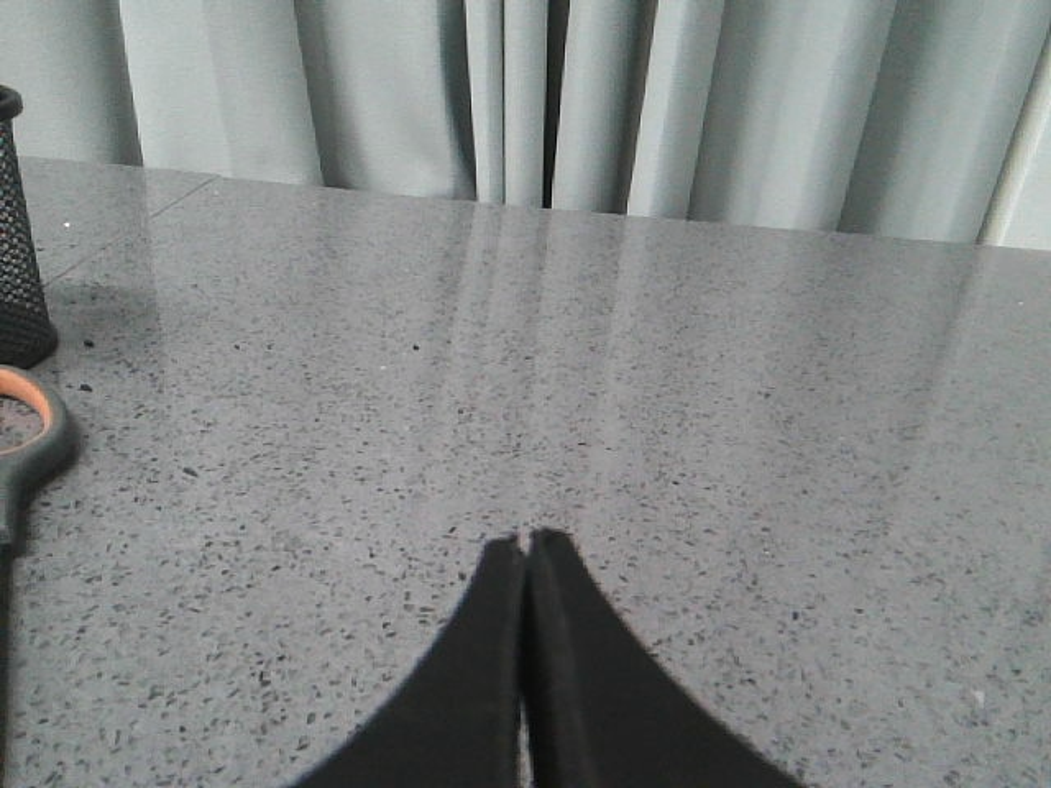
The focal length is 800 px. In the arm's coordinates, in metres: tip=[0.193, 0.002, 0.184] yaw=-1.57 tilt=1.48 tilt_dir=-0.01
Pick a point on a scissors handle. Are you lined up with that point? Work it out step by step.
Scissors handle: at (33, 445)
Going straight down, the gripper lands: below the picture
Gap right in the picture ≈ -0.151 m
Gap up in the picture ≈ 0.129 m
Picture right, in the arm's axes = (cos(yaw), sin(yaw)) = (cos(-1.57), sin(-1.57)) = (0.001, -1.000)
Picture up, in the arm's axes = (-sin(yaw), cos(yaw)) = (1.000, 0.001)
Move = gap right * picture right + gap up * picture up = -0.151 * (0.001, -1.000) + 0.129 * (1.000, 0.001) = (0.129, 0.151) m
Target = tip + move = (0.193, 0.002) + (0.129, 0.151) = (0.322, 0.153) m
Length of the move = sqrt(0.129^2 + 0.151^2) = 0.199 m
Lined up (within 0.02 m)? 0.199 >= 0.02, so no
